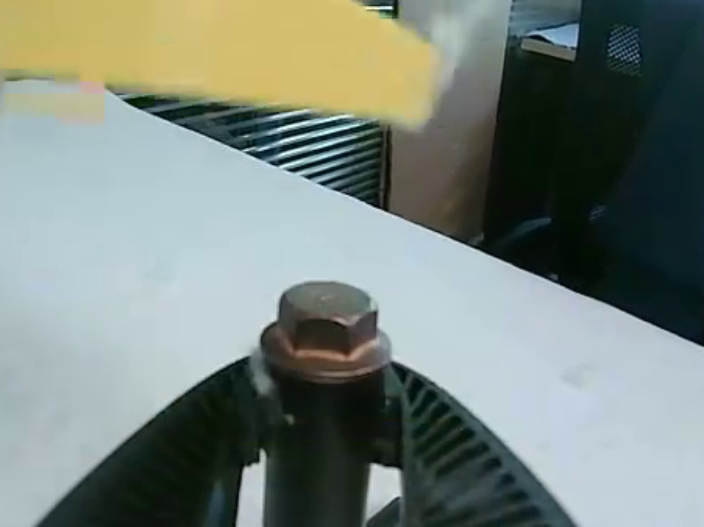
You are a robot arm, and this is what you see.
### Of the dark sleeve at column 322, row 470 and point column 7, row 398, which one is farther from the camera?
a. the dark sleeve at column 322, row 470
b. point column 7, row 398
b. point column 7, row 398

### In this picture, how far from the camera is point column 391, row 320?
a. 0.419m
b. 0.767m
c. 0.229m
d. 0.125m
a. 0.419m

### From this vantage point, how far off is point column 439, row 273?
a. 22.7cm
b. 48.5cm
b. 48.5cm

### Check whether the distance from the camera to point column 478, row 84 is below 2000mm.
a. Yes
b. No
a. Yes

